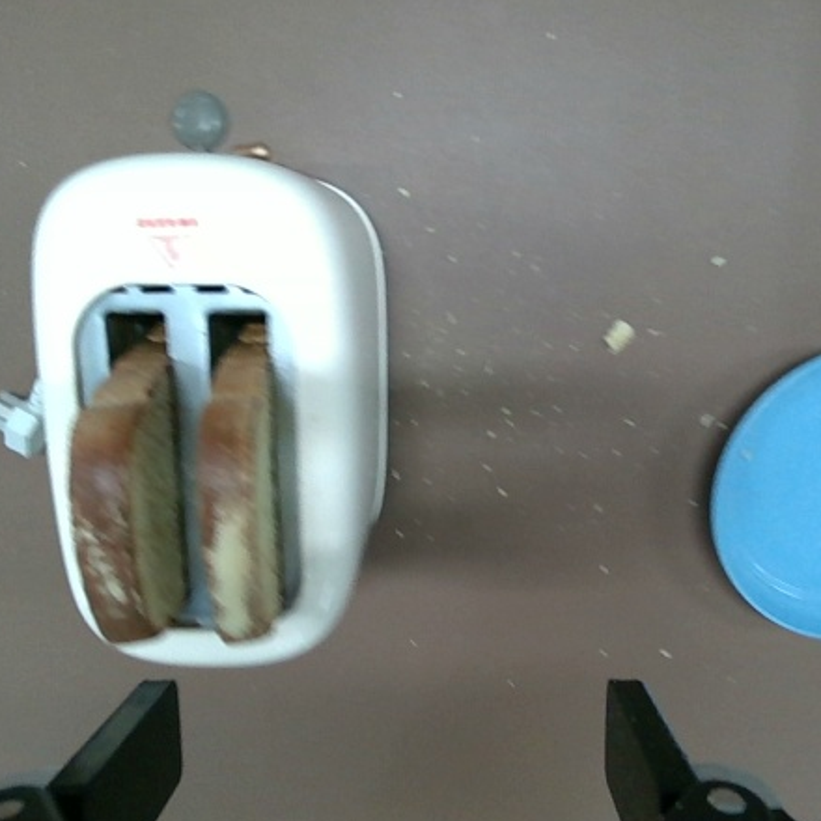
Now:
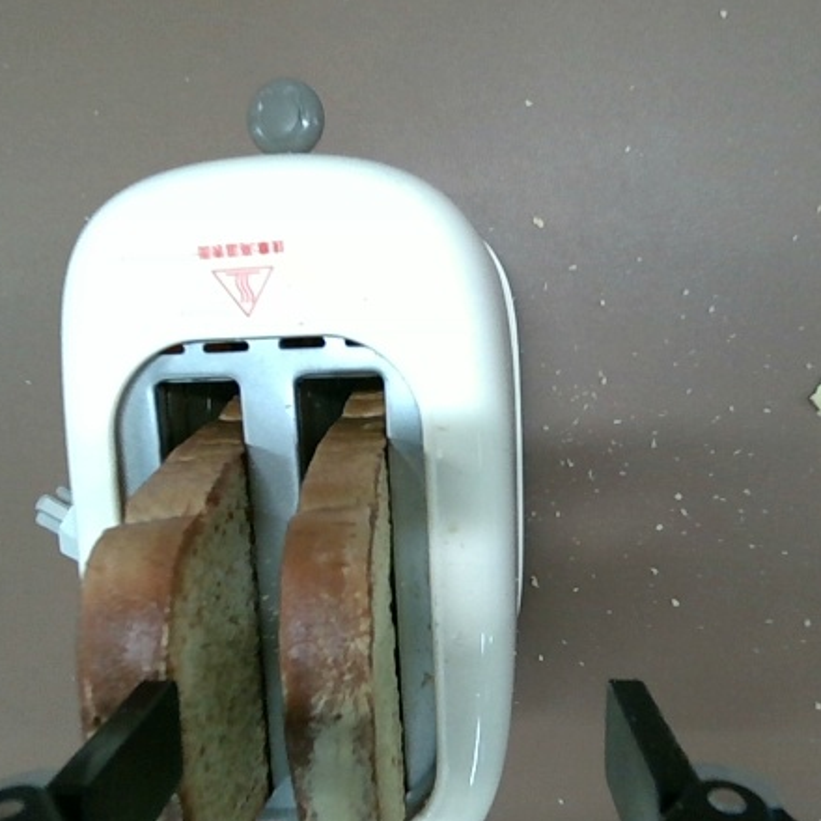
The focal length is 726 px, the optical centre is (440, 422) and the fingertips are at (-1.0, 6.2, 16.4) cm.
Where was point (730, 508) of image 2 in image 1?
[544, 421]
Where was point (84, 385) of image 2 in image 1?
[52, 312]
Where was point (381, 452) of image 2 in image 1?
[265, 366]
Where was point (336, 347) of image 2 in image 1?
[235, 293]
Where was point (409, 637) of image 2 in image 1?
[284, 492]
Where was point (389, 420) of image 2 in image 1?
[271, 347]
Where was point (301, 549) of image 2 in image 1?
[210, 421]
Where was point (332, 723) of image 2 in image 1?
[230, 524]
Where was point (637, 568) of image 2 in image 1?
[473, 465]
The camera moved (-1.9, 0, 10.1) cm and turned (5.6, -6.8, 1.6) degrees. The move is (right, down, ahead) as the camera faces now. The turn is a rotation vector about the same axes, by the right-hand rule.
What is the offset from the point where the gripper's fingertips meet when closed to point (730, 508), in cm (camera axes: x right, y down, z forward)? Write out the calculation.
In image 1: (544, 421)
Lens distortion: small
With the camera's turn undone = (544, 421) rotated by (-5.6, 6.8, -1.6) degrees = (636, 489)
Shift in x = 636 - 730 = -94 px
Pixels from centre = 636 - 440 = 196 px
Depth = (focal length * move right - pixels from centre * move ahead) / shift = (726 * (-1.9) - 196 * 10.1) / (-94) = (-1379.4 - 1979.6) / (-94) = -3359 / (-94) = 35.7 cm
Right of the camera = (x - centre x) * depth / focal length = (730 - 440) * 35.7 / 726 = 14.3 cm
Down from the camera = (y - centre y) * depth / focal length = (508 - 422) * 35.7 / 726 = 4.2 cm
Offset = (right, down, depth) - fingertips = (14.3, 4.2, 35.7) - (-1.0, 6.2, 16.4) = (15.3, -2.0, 19.3) cm
Between the fingers? no
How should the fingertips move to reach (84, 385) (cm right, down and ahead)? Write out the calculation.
In image 1: (52, 312)
Lens distortion: small
With the camera's turn undone = (52, 312) rotated by (-5.6, 6.8, -1.6) degrees = (158, 397)
Shift in x = 158 - 84 = 74 px
Pixels from centre = 158 - 440 = -282 px
Depth = (focal length * move right - pixels from centre * move ahead) / shift = (726 * (-1.9) - (-282) * 10.1) / 74 = (-1379.4 - (-2848.2)) / 74 = 1468.8 / 74 = 19.8 cm
Right of the camera = (x - centre x) * depth / focal length = (84 - 440) * 19.8 / 726 = -9.7 cm
Down from the camera = (y - centre y) * depth / focal length = (385 - 422) * 19.8 / 726 = -1.0 cm
Offset = (right, down, depth) - fingertips = (-9.7, -1.0, 19.8) - (-1.0, 6.2, 16.4) = (-8.7, -7.2, 3.4) cm
Between the fingers? no
